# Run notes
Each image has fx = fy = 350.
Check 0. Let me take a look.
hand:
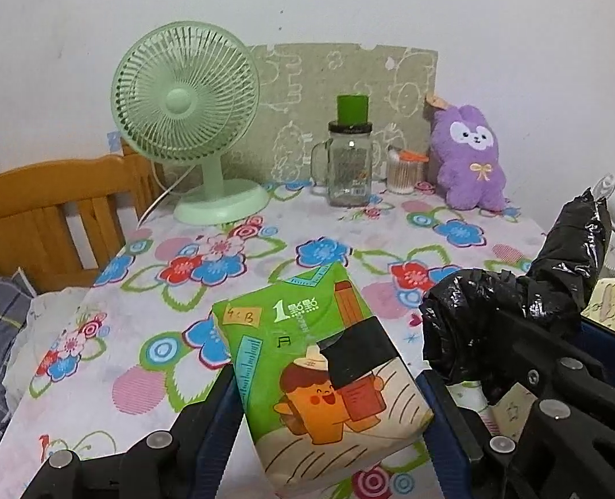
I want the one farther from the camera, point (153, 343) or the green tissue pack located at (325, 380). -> Point (153, 343), it's more distant.
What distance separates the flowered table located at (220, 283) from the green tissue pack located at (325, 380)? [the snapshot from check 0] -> roughly 33.6 centimeters
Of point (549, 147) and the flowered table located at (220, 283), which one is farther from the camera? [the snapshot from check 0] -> It's point (549, 147).
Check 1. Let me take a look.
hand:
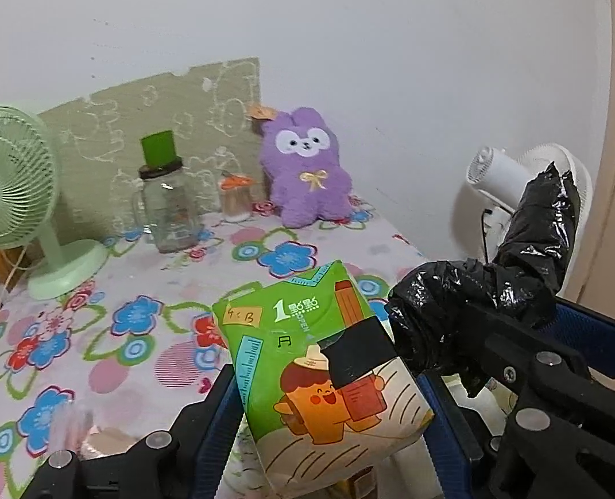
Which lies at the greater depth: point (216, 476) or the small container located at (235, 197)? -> The small container located at (235, 197) is farther.
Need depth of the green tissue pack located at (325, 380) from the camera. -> 9.9 centimeters or so.
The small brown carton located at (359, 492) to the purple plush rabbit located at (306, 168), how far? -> Approximately 47.9 centimeters.
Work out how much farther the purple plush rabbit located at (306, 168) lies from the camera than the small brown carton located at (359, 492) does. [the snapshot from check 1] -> 40.2 centimeters, approximately.
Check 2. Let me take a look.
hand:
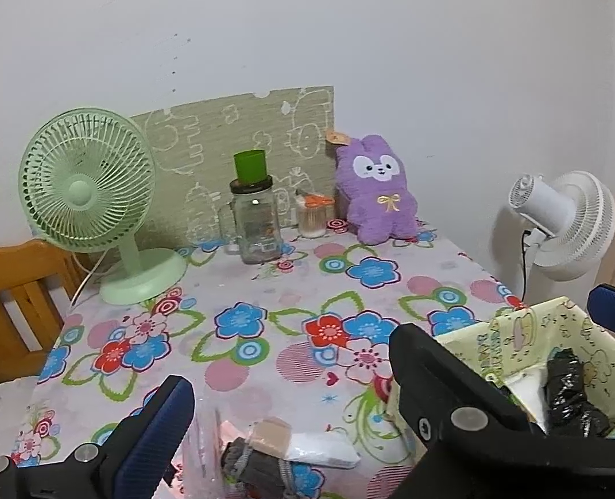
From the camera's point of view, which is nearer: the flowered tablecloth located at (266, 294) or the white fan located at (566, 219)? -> The flowered tablecloth is nearer the lens.
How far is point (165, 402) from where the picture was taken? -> 9.3 centimeters, roughly.
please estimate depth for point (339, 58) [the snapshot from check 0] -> Approximately 59.9 centimeters.
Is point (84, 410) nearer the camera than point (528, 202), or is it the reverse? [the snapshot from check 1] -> Point (528, 202), by the look of it.
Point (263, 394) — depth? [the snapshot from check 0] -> Point (263, 394) sits about 9.6 centimeters away.
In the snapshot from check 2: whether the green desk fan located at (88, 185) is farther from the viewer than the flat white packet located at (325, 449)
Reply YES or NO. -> YES
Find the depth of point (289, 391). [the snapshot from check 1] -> That's 9.6 centimeters.
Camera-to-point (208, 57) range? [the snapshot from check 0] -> 40.1 centimeters.
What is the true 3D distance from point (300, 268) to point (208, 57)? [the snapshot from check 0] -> approx 30.3 centimeters
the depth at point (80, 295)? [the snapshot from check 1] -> About 45.9 centimeters from the camera.
